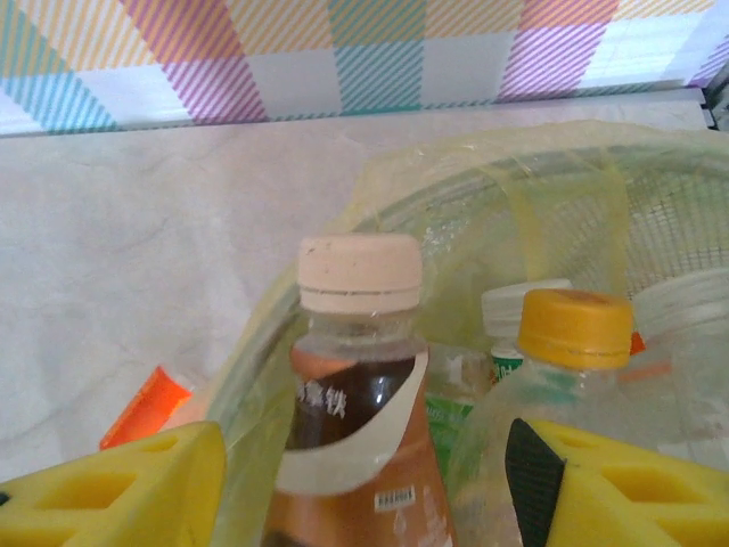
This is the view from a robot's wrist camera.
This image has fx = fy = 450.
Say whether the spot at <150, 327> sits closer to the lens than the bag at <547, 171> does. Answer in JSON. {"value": false}
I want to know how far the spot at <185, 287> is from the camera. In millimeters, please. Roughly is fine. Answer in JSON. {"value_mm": 440}
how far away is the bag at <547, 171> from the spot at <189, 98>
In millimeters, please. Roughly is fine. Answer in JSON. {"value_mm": 452}
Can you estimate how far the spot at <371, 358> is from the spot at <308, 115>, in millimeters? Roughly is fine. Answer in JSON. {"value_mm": 462}
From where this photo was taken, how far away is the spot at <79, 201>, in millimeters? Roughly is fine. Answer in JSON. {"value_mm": 484}
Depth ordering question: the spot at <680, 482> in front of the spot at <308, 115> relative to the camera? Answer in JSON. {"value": true}
